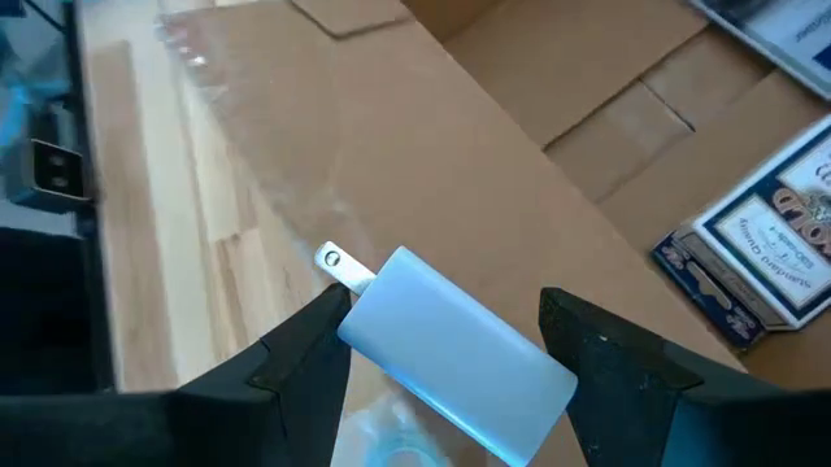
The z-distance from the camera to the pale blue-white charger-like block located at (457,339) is 3.4 inches.
